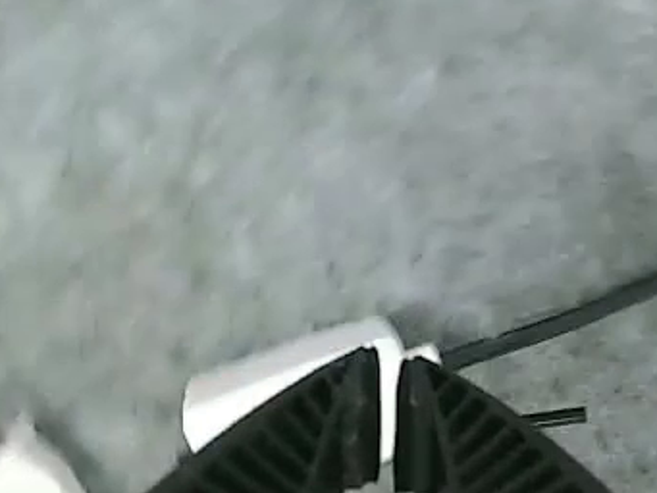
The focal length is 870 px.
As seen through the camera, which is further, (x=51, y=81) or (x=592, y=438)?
(x=592, y=438)

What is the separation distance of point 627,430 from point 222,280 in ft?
0.359

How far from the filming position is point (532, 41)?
0.611ft

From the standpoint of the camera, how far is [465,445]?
0.108 meters

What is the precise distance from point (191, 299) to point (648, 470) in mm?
126

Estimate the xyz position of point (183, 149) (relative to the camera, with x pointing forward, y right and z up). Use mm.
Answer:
(193, -31, 21)

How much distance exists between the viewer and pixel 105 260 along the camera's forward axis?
0.658 feet

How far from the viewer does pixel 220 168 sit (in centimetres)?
19.4

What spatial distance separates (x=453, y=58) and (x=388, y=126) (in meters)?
0.021

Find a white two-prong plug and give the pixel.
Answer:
[255, 389]

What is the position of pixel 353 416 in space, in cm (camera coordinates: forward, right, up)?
(11.4, 0.3, -2.2)

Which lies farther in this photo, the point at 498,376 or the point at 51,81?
the point at 498,376

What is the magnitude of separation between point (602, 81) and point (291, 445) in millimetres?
120

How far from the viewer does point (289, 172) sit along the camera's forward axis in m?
0.195

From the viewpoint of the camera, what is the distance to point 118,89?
189 millimetres

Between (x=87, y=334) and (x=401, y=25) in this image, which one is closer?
(x=401, y=25)

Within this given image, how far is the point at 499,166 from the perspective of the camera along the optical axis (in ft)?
0.640

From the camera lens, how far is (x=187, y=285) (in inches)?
7.98
